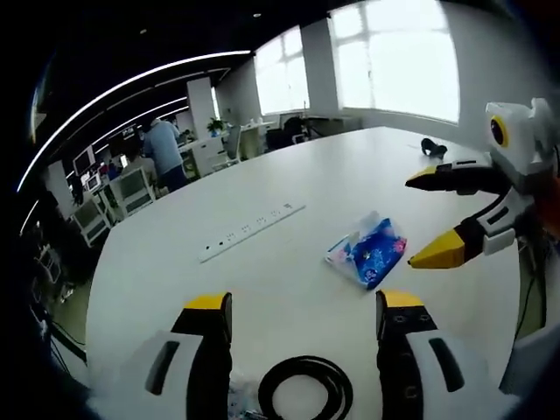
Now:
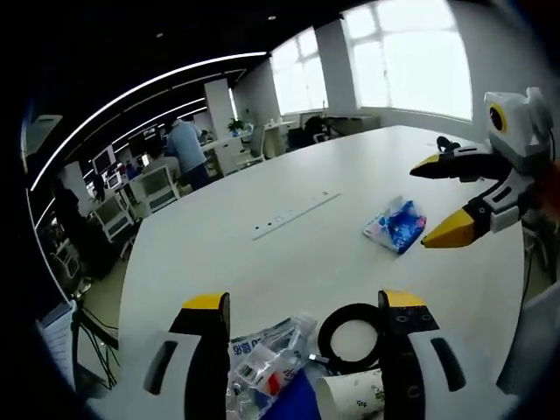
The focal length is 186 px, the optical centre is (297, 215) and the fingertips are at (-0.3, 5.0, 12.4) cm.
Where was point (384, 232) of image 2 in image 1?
[349, 263]
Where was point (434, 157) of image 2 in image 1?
[431, 169]
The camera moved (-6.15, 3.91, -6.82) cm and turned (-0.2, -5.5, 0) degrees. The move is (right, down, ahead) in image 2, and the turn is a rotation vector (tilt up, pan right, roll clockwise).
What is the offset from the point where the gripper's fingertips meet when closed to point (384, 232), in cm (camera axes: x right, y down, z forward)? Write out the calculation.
In image 1: (349, 263)
Lens distortion: small
Without the rotation = (349, 263) rotated by (0.2, 5.5, 0) degrees = (369, 264)
Parallax in y = 264 - 232 = 32 px
Pixels from centre = 264 - 215 = 49 px
Depth = (focal length * move down - pixels from centre * move ahead) / parallax = (186 * 3.91 - 49 * (-6.82)) / 32 = (727.26 - (-334.18)) / 32 = 1061.44 / 32 = 33.2 cm
Right of the camera ≈ 16.9 cm
Down from the camera ≈ 3.3 cm
From the fingertips = (right, down, depth) - fingertips = (16.9, 3.3, 33.2) - (-0.3, 5.0, 12.4) = (17.2, -1.7, 20.8) cm
If I closed now, would that point be between the fingertips? no
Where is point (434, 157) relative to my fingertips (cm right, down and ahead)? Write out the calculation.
In image 1: (431, 169)
Lens distortion: too large to triangulate
Estimated depth ≈ 18.0 cm
Right of the camera ≈ 17.3 cm
Down from the camera ≈ -7.3 cm
From the fingertips = (right, down, depth) - fingertips = (17.3, -7.3, 18.0) - (-0.3, 5.0, 12.4) = (17.6, -12.3, 5.6) cm
If I closed now, would that point be between the fingertips? no
